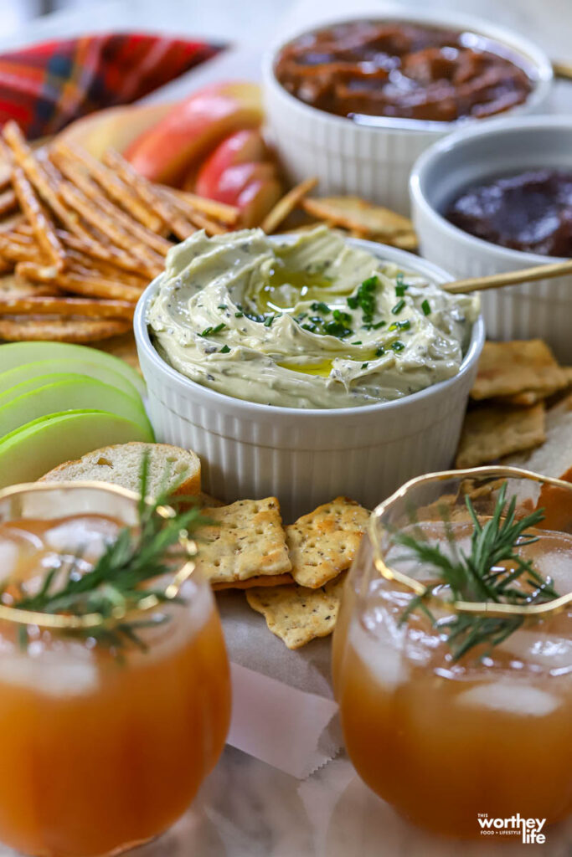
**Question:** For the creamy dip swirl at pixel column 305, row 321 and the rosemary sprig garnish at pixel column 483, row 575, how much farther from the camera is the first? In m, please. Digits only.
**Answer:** 0.101

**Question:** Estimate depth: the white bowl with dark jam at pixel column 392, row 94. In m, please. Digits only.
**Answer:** 0.551

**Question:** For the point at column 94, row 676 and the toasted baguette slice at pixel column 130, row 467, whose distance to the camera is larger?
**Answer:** toasted baguette slice at pixel column 130, row 467

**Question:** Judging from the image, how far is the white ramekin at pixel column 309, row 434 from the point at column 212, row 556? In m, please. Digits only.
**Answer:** 0.044

